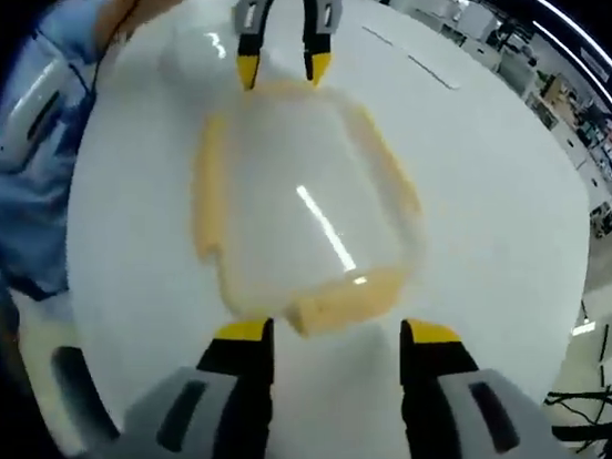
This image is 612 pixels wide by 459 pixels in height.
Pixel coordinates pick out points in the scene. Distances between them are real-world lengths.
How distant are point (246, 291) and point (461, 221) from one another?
0.588ft

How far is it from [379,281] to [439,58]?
59.3 centimetres

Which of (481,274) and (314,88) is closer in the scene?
(481,274)

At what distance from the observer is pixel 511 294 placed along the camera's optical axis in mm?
145

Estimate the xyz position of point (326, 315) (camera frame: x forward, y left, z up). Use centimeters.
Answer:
(12.8, -1.1, -5.0)

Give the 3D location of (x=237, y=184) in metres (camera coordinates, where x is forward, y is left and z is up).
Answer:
(0.157, 0.048, 0.031)

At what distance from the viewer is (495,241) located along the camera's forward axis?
0.548 ft

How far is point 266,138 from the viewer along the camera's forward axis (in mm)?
179

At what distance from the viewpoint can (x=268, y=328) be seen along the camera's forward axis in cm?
10.0

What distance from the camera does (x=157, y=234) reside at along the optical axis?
0.438 feet

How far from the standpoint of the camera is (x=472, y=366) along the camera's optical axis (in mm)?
56

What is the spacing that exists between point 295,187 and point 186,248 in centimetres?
8.5

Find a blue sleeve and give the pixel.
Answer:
(24, 173)

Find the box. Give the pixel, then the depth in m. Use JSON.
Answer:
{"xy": [296, 201], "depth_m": 0.157}

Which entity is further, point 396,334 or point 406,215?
point 406,215

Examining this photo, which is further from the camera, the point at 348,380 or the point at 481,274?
the point at 481,274

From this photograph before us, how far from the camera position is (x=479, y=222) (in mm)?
173

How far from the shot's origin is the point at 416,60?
1.091 ft
